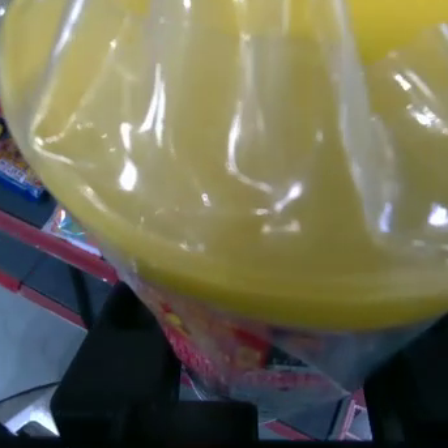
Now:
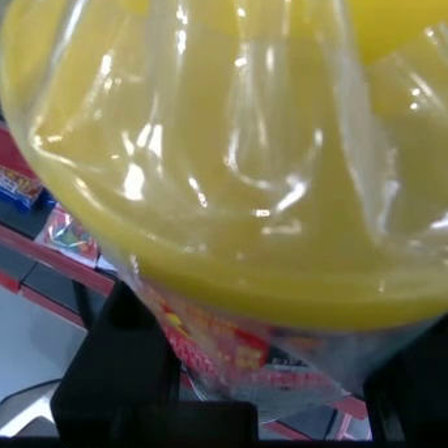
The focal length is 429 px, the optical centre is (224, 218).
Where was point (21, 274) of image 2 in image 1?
[22, 274]
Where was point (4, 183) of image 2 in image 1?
[12, 173]
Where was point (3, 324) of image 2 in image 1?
[1, 324]
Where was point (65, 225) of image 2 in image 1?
hidden
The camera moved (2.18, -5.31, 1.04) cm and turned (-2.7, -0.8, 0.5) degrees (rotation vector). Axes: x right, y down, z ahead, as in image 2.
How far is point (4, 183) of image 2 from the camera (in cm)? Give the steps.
Same point in image 1: (12, 173)
Lens distortion: small
With the camera's turn undone = (12, 173) rotated by (2.7, 0.8, -0.5) degrees = (18, 155)
Shift in y = 155 - 183 = -28 px
Pixels from centre = 155 - 218 = -63 px
Depth = (focal length * move down - pixels from centre * move ahead) / shift = (429 * (-5.31) - (-63) * 1.04) / (-28) = (-2277.99 - (-65.52)) / (-28) = -2212.47 / (-28) = 79.0 cm
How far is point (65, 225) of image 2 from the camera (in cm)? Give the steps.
Same point in image 1: hidden, so can't triangulate
Depth: about 76.5 cm
